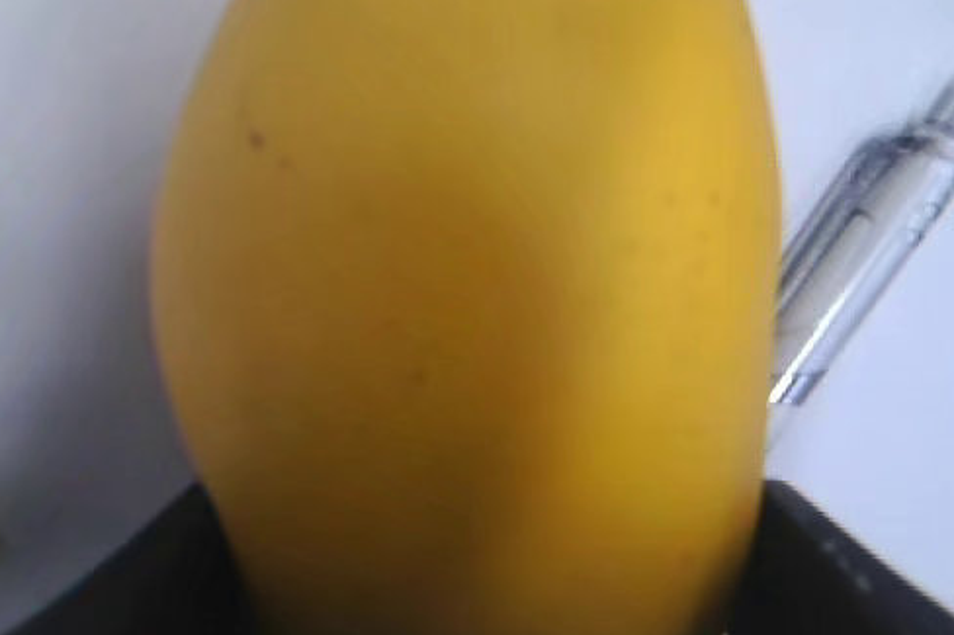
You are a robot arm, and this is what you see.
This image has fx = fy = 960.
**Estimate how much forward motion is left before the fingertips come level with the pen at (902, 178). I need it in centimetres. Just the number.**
3.6

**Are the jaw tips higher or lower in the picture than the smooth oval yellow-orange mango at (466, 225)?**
Lower.

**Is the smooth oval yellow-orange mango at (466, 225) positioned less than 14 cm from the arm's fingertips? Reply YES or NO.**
YES.

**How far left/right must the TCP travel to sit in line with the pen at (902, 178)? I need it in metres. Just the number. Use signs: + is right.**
0.060

